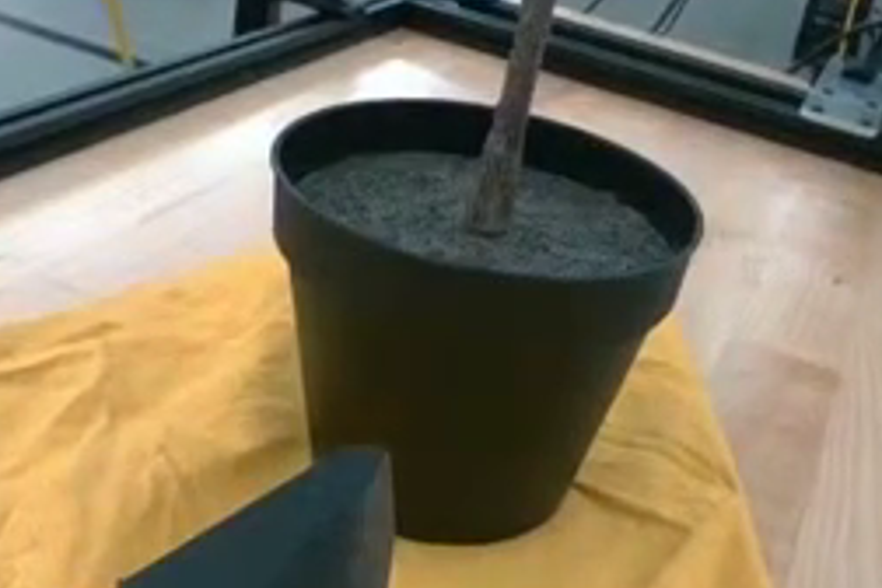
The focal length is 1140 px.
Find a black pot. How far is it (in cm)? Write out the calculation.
Location: (467, 362)
Endpoints: (299, 320), (656, 320)
Span in the image = 656 - 299 = 357 px
True span ≈ 9.3 cm
Distance = focal length · true span / span in the image = 1140 · 9.3 / 357 = 29.7 cm
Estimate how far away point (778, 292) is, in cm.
52.1
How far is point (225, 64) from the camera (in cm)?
59.8
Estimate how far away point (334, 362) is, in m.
0.298
